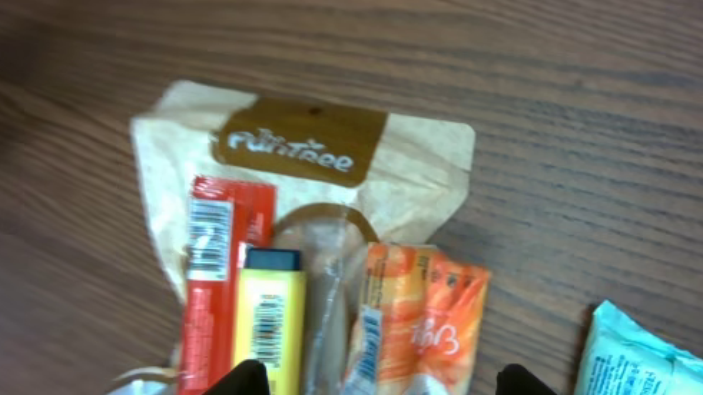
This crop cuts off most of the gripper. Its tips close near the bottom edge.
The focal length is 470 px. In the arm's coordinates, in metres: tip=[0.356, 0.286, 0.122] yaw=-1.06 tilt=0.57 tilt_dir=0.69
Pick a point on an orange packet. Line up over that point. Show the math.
Orange packet: at (424, 291)
Spot straight below the gripper: (413, 335)
Offset right in the image ~ 0.004 m
Offset up in the image ~ 0.017 m
Image right, in the arm's axes = (cos(yaw), sin(yaw)) = (cos(-1.06), sin(-1.06)) = (0.489, -0.872)
Image up, in the arm's axes = (-sin(yaw), cos(yaw)) = (0.872, 0.489)
Move = offset right * image right + offset up * image up = 0.004 * (0.489, -0.872) + 0.017 * (0.872, 0.489) = (0.017, 0.005) m
Target = tip + move = (0.356, 0.286) + (0.017, 0.005) = (0.373, 0.291) m
Length of the move = sqrt(0.017**2 + 0.005**2) = 0.018 m
Lined up before the move (within 0.02 m)? 0.018 < 0.02, so yes
